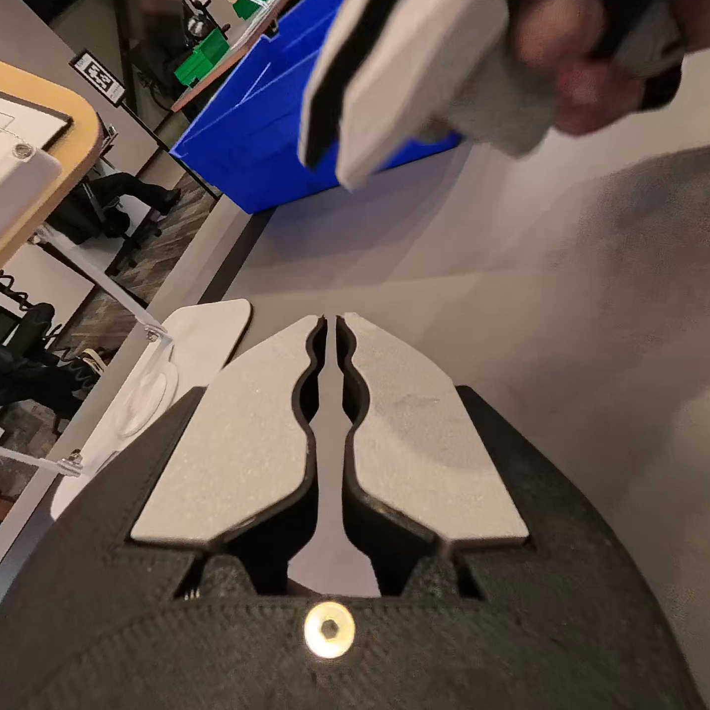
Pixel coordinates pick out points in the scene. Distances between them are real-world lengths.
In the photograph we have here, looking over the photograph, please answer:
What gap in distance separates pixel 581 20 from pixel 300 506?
0.127 m

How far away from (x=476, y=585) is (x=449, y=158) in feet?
0.971

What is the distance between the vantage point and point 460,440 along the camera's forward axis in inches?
3.21

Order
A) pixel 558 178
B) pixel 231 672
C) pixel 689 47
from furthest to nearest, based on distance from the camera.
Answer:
pixel 558 178
pixel 689 47
pixel 231 672

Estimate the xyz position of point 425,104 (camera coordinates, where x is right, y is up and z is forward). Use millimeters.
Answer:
(18, 66, 106)

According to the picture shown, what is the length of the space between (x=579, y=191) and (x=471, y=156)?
0.312 feet

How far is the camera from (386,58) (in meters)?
0.102

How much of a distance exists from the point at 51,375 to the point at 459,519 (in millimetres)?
2399

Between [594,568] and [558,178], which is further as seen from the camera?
[558,178]

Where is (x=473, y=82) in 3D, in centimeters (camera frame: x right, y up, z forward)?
(3.2, 7.4, 11.1)

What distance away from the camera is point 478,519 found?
2.64 inches

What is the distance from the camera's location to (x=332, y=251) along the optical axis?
12.44 inches

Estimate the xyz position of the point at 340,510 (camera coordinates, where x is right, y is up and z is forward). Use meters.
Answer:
(-0.007, -0.072, 0.186)

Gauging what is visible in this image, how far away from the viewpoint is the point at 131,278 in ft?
11.592

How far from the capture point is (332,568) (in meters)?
0.173

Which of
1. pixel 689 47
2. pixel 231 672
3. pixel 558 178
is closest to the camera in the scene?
pixel 231 672

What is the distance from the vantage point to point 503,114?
12.1 cm

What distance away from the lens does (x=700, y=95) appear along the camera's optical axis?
19.9cm

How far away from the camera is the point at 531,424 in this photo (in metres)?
0.160

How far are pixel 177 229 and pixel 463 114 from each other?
393.9 centimetres

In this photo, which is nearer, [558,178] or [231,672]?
[231,672]

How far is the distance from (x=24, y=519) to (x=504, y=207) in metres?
0.498
